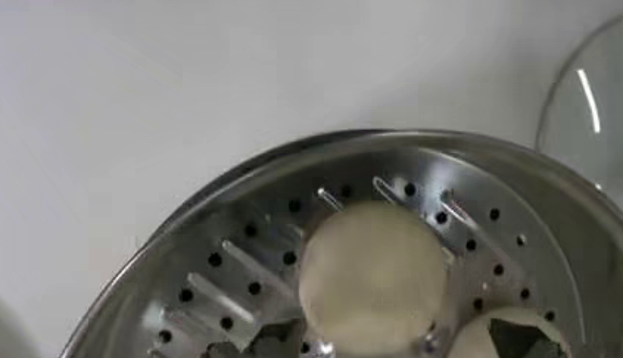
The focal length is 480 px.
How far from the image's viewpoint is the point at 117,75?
1.238 ft

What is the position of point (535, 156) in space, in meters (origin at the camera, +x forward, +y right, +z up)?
(0.194, 0.095, 0.010)

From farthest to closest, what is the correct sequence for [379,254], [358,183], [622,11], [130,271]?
[622,11] > [358,183] > [379,254] > [130,271]

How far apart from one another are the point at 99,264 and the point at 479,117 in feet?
1.090

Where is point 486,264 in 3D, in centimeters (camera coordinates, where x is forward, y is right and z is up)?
(27.0, 10.3, -5.0)

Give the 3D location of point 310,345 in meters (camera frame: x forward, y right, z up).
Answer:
(0.262, 0.000, -0.092)

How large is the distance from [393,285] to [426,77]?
0.237 m

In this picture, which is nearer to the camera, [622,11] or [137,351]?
[137,351]

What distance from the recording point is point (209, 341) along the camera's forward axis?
0.831 feet

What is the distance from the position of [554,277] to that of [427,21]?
243 mm

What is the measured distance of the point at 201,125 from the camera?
0.388m

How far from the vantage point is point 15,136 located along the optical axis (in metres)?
0.371

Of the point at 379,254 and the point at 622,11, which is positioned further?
the point at 622,11

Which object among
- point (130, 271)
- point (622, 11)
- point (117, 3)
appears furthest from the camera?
point (622, 11)

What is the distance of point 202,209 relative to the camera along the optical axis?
19.1 centimetres

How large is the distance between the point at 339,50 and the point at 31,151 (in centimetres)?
23.8

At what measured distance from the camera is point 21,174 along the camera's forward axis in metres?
0.373

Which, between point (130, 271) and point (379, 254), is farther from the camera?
point (379, 254)

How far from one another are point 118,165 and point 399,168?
0.740 feet

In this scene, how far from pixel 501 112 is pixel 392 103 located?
0.103m

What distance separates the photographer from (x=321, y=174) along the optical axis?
251 millimetres

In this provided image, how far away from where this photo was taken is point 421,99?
41.1 centimetres

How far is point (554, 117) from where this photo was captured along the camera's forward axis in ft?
1.409
